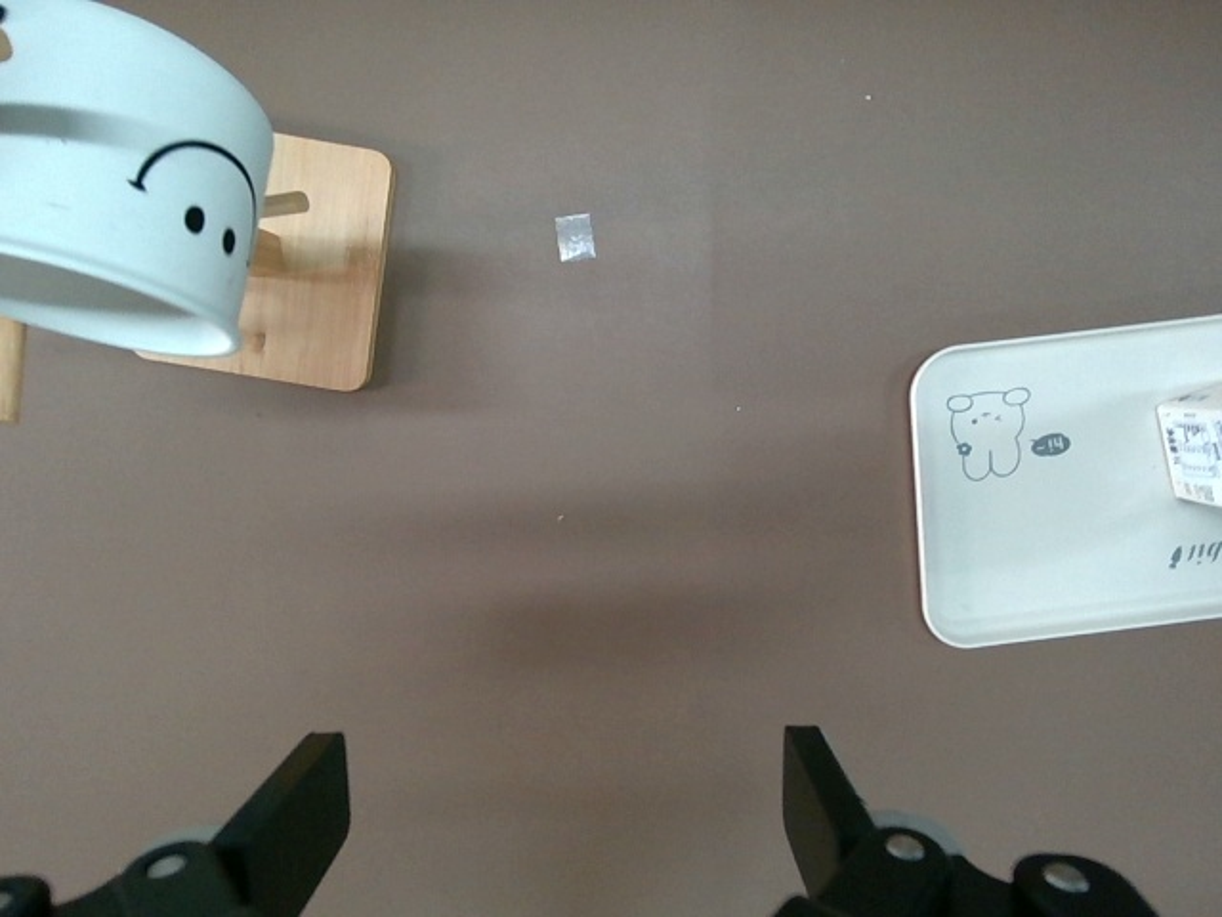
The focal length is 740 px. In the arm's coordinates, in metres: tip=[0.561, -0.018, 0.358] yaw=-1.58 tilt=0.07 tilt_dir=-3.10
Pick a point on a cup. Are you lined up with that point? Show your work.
Cup: pixel (115, 191)
Where the gripper would land: (600, 475)
Offset right in the image ≈ -0.127 m
Offset up in the image ≈ 0.134 m
Image right, in the arm's axes = (cos(yaw), sin(yaw)) = (cos(-1.58), sin(-1.58)) = (-0.009, -1.000)
Image up, in the arm's axes = (-sin(yaw), cos(yaw)) = (1.000, -0.009)
Move = offset right × image right + offset up × image up = -0.127 × (-0.009, -1.000) + 0.134 × (1.000, -0.009) = (0.135, 0.126) m
New position = tip + move = (0.561, -0.018) + (0.135, 0.126) = (0.696, 0.108) m
Distance to move = √(0.135² + 0.126²) = 0.185 m
Lined up (within 0.02 m)? 0.185 ≥ 0.02, so no
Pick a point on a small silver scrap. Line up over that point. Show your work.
Small silver scrap: pixel (575, 237)
Where the gripper would land: (600, 475)
Offset right in the image ≈ -0.012 m
Offset up in the image ≈ 0.162 m
Image right, in the arm's axes = (cos(yaw), sin(yaw)) = (cos(-1.58), sin(-1.58)) = (-0.009, -1.000)
Image up, in the arm's axes = (-sin(yaw), cos(yaw)) = (1.000, -0.009)
Move = offset right × image right + offset up × image up = -0.012 × (-0.009, -1.000) + 0.162 × (1.000, -0.009) = (0.162, 0.011) m
New position = tip + move = (0.561, -0.018) + (0.162, 0.011) = (0.723, -0.007) m
Distance to move = √(0.162² + 0.011²) = 0.162 m
Lined up to begin with (within 0.02 m)? 0.162 ≥ 0.02, so no
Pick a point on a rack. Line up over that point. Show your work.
Rack: pixel (316, 268)
Where the gripper would land: (600, 475)
Offset right in the image ≈ -0.185 m
Offset up in the image ≈ 0.144 m
Image right, in the arm's axes = (cos(yaw), sin(yaw)) = (cos(-1.58), sin(-1.58)) = (-0.009, -1.000)
Image up, in the arm's axes = (-sin(yaw), cos(yaw)) = (1.000, -0.009)
Move = offset right × image right + offset up × image up = -0.185 × (-0.009, -1.000) + 0.144 × (1.000, -0.009) = (0.146, 0.184) m
New position = tip + move = (0.561, -0.018) + (0.146, 0.184) = (0.707, 0.166) m
Distance to move = √(0.146² + 0.184²) = 0.235 m
Lined up to begin with (within 0.02 m)? 0.235 ≥ 0.02, so no
